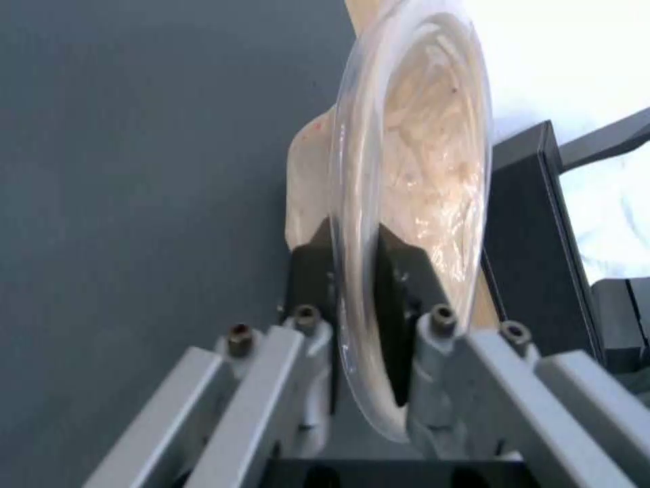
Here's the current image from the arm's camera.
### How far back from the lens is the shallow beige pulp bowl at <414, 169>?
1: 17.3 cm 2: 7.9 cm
1: 17.3 cm

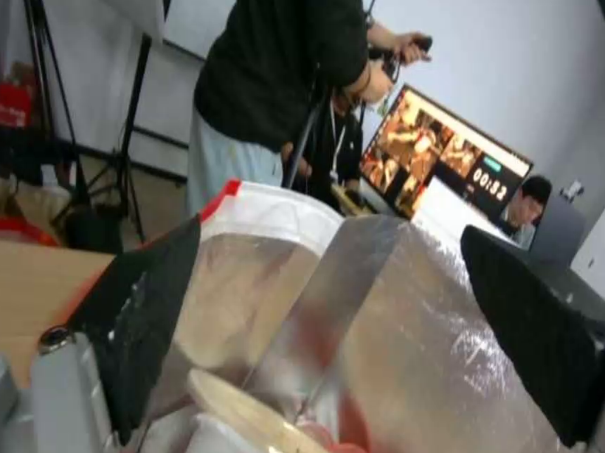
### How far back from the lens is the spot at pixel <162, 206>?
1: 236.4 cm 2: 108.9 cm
1: 236.4 cm

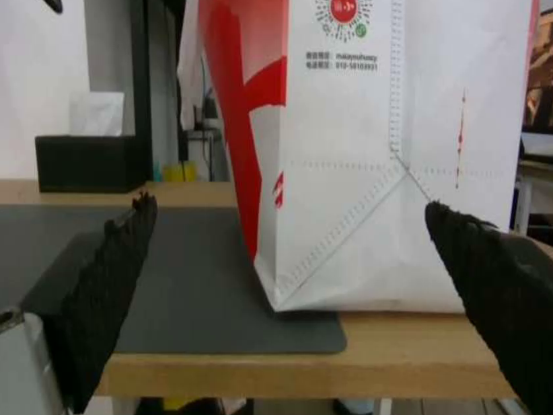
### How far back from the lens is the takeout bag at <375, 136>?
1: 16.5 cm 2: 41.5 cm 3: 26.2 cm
3: 26.2 cm

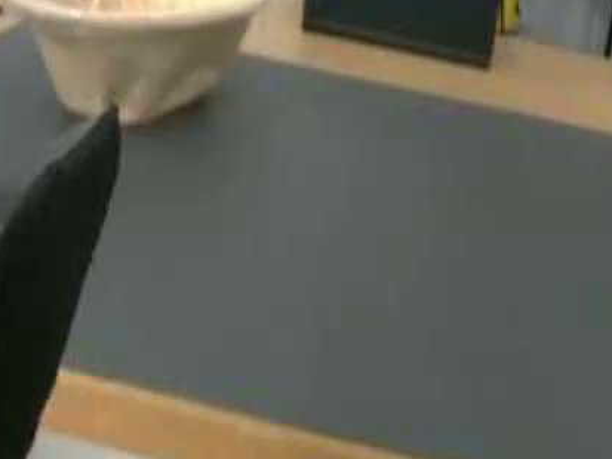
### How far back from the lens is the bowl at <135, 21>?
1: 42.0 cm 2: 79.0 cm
1: 42.0 cm

